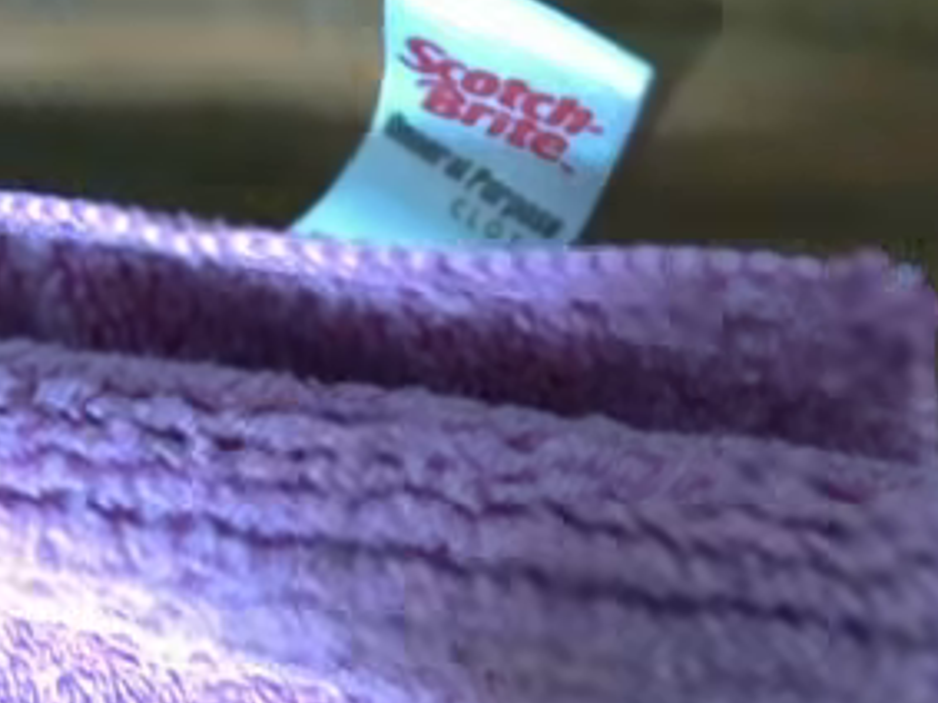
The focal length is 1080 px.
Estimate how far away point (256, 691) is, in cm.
9.9
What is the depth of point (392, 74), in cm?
9.1
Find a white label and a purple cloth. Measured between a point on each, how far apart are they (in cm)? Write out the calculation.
White label: pixel (488, 154), depth ≈ 9.1 cm
Purple cloth: pixel (147, 545), depth ≈ 9.3 cm
Offset across the image ≈ 4.5 cm
Depth offset = 9.3 - 9.1 = 0.2 cm
Straight-line distance = √(offset across the image² + depth offset²) = √(4.5² + 0.2²) = 4.5 cm
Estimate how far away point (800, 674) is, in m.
0.085
